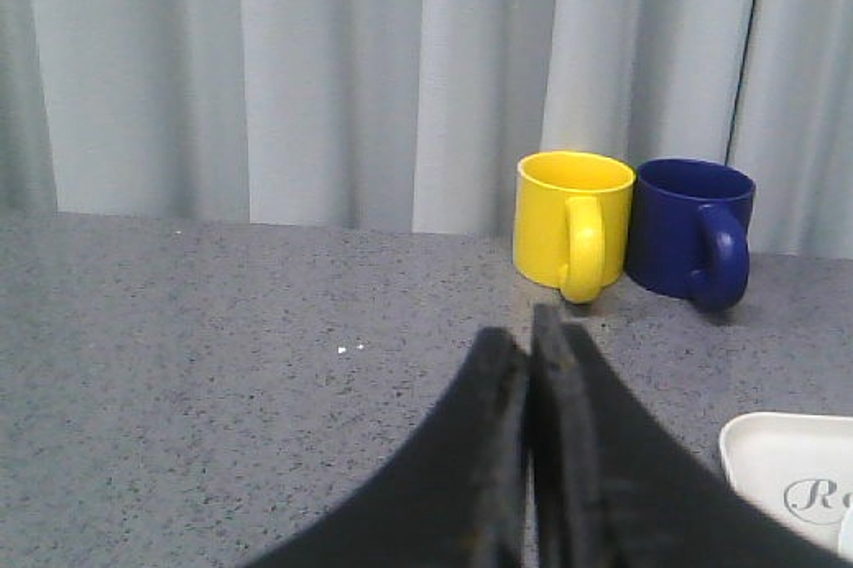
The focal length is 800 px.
- What's the z-distance of the tray at (x=797, y=465) from the camera?
- 42.9cm
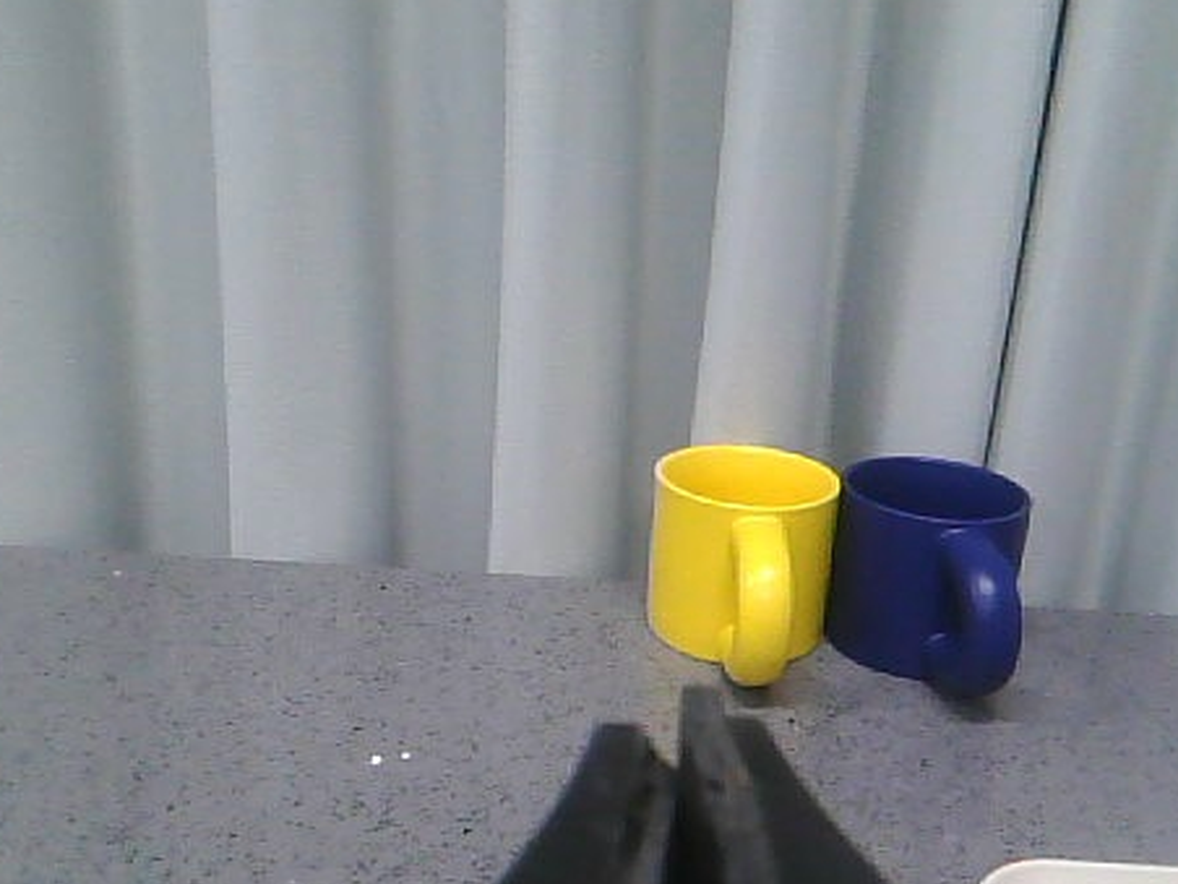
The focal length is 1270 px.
- What's the z-distance of the dark blue mug at (x=934, y=530) from the camera?
- 56.9cm
